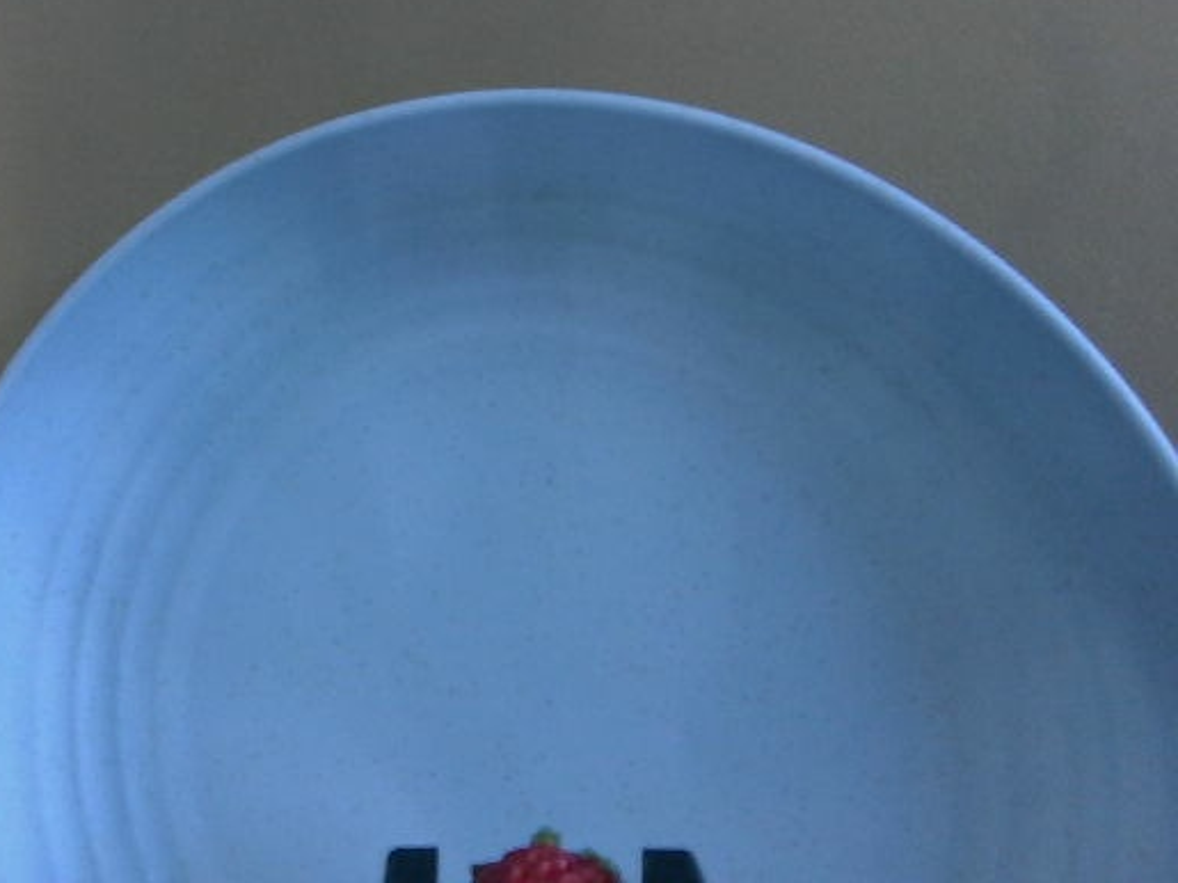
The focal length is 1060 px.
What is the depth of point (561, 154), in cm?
17.8
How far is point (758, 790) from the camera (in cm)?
18.4
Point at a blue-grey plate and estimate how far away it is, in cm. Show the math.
Position in the image: (515, 460)
Opposite edges: (537, 92), (537, 822)
Apparent size = 822 − 92 = 730 px
Physical size ≈ 13.0 cm
Depth = focal length × physical size / apparent size = 1060 × 13.0 / 730 = 18.9 cm
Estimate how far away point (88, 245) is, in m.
0.23
